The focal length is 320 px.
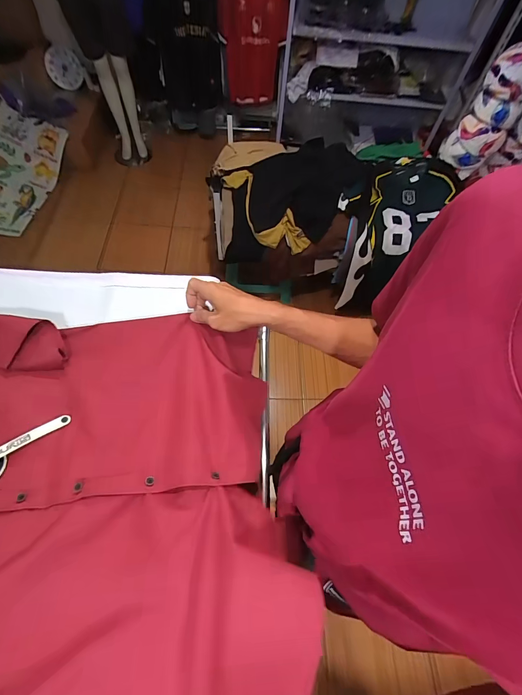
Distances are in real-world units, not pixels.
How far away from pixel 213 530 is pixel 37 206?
2.507 m

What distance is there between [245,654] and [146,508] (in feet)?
0.601

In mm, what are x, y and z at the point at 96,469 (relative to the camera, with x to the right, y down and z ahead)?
(-219, 162, 418)

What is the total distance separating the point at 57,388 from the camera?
47.5 cm

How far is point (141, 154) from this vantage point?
2.309 m

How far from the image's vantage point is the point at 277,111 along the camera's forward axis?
214.0 centimetres

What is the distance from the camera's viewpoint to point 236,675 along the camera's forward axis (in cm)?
31.2

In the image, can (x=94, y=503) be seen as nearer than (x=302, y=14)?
Yes

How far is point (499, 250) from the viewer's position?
0.206 meters

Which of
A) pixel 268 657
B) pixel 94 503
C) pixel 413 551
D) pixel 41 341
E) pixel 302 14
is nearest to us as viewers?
pixel 413 551

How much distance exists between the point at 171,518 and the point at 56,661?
0.164m

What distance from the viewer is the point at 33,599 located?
0.355m

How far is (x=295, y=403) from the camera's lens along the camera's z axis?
5.120 feet

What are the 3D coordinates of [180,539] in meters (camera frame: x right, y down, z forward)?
(-0.096, 0.229, 0.375)

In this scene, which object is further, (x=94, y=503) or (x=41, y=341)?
(x=41, y=341)

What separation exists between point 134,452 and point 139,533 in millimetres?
100

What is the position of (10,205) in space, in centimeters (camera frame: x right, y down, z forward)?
(-156.8, -89.1, 197.7)

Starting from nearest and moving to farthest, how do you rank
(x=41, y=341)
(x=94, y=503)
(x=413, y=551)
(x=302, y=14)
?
(x=413, y=551) < (x=94, y=503) < (x=41, y=341) < (x=302, y=14)

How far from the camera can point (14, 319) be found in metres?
0.470

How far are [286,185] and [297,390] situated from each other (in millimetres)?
906

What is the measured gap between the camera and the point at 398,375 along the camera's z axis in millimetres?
257

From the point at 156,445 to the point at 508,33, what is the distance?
93.64 inches

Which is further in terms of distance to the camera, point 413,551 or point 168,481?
point 168,481
